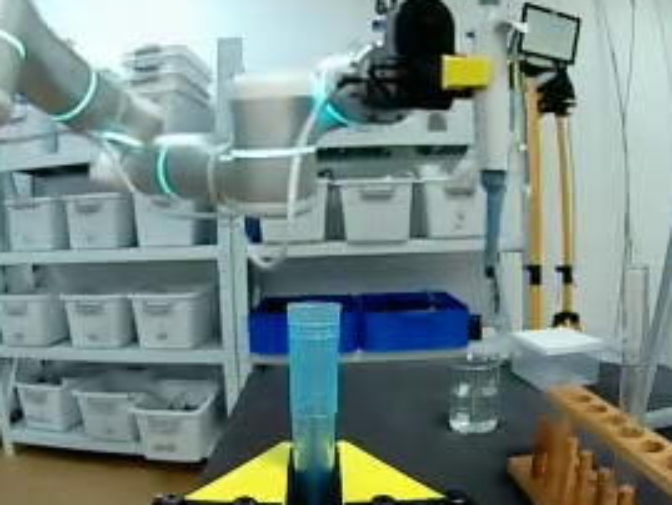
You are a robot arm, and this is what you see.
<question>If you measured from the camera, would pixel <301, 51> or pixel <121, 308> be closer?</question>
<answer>pixel <121, 308></answer>
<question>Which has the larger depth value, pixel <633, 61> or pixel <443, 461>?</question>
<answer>pixel <633, 61></answer>
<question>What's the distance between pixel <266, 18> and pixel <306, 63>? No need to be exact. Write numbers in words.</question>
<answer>thirty-three centimetres</answer>
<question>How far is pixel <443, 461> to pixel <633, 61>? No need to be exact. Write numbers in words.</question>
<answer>two hundred ninety-four centimetres</answer>
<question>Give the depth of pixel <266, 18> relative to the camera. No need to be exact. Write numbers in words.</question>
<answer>two hundred fifty-three centimetres</answer>
